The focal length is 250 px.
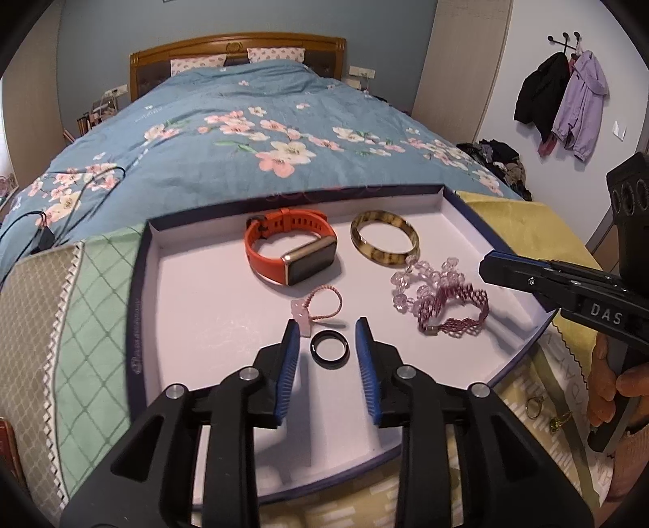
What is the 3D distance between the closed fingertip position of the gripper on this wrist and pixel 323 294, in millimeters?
39

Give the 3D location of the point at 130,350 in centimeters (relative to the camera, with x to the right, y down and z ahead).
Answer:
(-9.9, 4.4, 9.0)

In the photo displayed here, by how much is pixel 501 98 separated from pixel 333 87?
1.255 m

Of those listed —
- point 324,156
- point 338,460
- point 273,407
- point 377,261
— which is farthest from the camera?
point 324,156

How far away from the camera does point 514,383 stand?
0.430 feet

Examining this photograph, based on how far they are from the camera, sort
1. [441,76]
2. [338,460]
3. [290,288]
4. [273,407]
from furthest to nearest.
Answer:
[441,76]
[290,288]
[338,460]
[273,407]

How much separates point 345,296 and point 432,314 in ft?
0.211

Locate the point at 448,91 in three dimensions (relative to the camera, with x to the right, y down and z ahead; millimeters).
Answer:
(1086, -1515, 1648)

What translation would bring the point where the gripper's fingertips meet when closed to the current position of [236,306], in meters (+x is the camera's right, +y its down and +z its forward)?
(-0.058, -0.007, 0.021)

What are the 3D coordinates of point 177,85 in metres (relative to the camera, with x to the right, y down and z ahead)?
(-0.961, -1.132, 1.086)

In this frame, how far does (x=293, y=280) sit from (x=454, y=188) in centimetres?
51.5

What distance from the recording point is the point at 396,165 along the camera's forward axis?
537mm

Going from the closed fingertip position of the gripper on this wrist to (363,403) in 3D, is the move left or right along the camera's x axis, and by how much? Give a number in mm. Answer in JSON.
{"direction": "right", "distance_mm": 20}

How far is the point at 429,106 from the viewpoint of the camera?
193.6cm

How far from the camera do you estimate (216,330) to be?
0.137 m

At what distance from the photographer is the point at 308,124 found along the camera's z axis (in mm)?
715

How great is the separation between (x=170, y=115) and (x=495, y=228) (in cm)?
89.2

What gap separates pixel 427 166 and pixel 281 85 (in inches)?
45.03

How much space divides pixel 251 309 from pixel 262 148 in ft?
1.262

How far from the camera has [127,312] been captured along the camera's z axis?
101mm

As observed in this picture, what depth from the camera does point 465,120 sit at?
1598 mm

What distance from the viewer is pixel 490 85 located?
1232 millimetres

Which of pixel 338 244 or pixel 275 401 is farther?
pixel 338 244

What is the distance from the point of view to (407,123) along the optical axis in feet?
3.042

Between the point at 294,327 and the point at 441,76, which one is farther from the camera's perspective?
the point at 441,76

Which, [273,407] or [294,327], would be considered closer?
[273,407]

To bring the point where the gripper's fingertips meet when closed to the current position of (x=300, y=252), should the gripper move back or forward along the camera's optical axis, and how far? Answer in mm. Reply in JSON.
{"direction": "forward", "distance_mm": 25}
